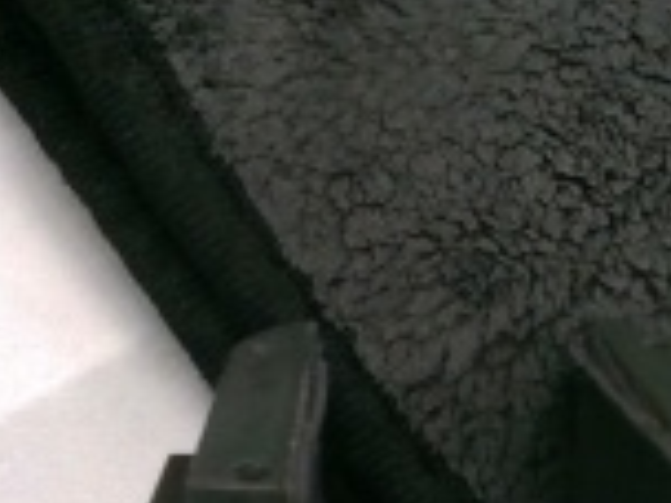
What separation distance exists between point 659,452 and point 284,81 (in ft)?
0.217

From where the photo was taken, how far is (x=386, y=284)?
108 mm

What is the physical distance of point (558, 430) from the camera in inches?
3.57

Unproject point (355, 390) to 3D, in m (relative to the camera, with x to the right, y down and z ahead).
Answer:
(0.002, 0.014, 0.098)

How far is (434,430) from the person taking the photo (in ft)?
0.330

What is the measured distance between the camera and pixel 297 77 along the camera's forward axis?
120 mm

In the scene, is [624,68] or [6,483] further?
[624,68]

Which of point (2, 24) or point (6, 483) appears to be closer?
point (6, 483)

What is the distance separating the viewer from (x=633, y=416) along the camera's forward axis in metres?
0.077

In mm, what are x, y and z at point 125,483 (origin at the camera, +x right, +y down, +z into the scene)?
(-24, 27, 108)

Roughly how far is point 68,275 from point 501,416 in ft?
0.188

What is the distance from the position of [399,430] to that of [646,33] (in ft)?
0.222

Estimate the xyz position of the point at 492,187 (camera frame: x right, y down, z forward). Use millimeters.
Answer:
(19, -7, 116)

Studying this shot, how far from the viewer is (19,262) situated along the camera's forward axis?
119 mm

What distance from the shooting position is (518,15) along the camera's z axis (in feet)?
0.428

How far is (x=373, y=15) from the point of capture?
12.7 cm

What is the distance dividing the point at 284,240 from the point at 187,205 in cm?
1.2

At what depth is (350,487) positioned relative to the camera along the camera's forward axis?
0.100 metres

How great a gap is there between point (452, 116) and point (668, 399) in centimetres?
5.3

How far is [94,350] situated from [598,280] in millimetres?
61
